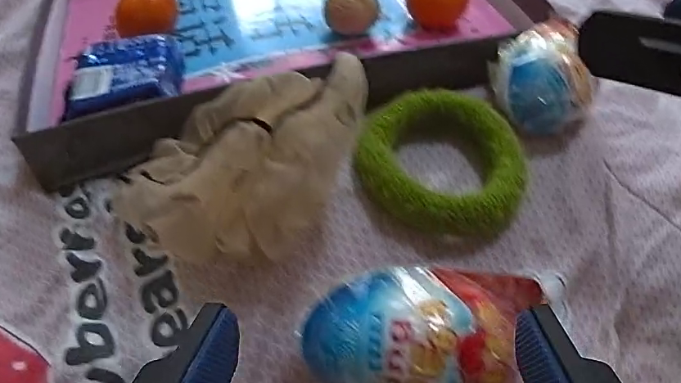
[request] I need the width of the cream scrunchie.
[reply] 0.096 m.
